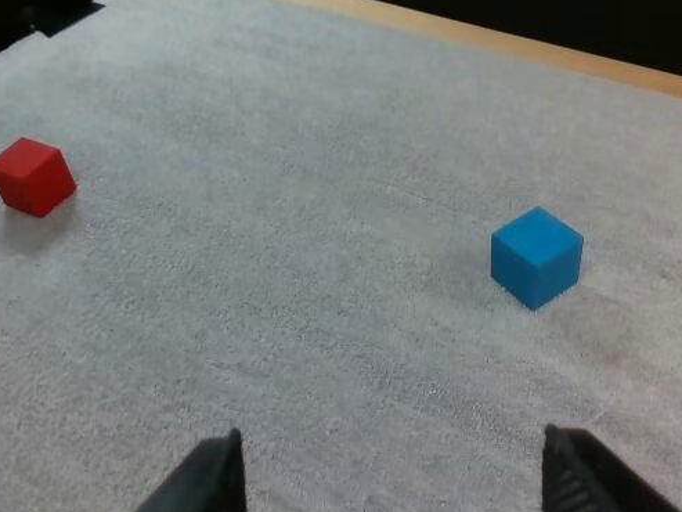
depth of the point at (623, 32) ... 0.869m.
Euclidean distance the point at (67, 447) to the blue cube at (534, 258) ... 0.295m.
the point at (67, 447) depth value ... 0.487m.
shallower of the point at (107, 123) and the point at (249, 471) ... The point at (249, 471).
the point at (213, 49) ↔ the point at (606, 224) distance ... 0.408m.
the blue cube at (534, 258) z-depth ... 0.510m.
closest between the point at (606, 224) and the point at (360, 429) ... The point at (360, 429).
